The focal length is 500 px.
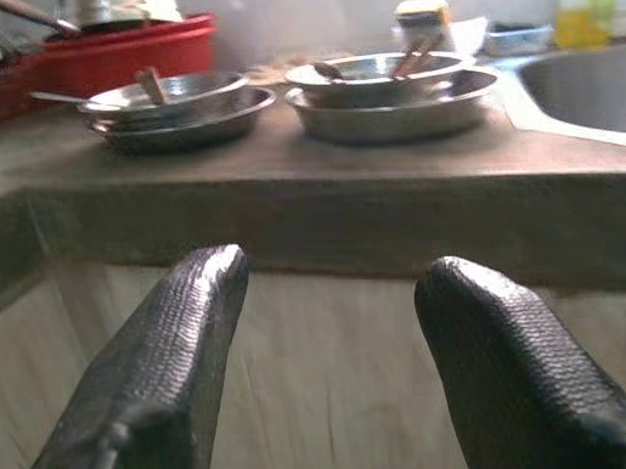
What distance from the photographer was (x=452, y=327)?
86 mm

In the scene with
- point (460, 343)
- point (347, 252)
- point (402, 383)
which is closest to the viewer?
point (460, 343)

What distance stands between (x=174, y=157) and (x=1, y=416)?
0.255m

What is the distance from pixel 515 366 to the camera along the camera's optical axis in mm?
66

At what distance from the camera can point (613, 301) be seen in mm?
345

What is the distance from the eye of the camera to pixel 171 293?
74mm

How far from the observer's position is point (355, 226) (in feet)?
1.149

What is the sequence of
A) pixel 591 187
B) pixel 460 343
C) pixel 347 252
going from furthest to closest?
1. pixel 347 252
2. pixel 591 187
3. pixel 460 343

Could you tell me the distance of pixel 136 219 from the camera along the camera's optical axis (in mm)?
399

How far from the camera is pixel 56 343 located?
0.454 m

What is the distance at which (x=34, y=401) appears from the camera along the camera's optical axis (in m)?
0.432

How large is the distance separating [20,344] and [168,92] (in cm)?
28.3

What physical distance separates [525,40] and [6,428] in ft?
2.448

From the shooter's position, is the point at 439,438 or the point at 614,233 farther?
the point at 439,438

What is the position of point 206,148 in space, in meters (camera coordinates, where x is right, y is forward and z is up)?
(-0.096, 0.438, 0.077)

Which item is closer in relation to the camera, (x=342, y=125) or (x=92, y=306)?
(x=342, y=125)

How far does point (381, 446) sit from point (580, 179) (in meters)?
0.317

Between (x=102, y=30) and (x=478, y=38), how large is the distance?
52.3 cm

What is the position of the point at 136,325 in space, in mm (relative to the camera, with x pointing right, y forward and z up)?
(-24, 68, -12)

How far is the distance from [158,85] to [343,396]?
34.8 cm

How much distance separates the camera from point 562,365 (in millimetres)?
64

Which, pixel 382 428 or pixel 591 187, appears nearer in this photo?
pixel 591 187

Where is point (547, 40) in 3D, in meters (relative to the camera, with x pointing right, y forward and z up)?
(0.333, 0.703, 0.276)
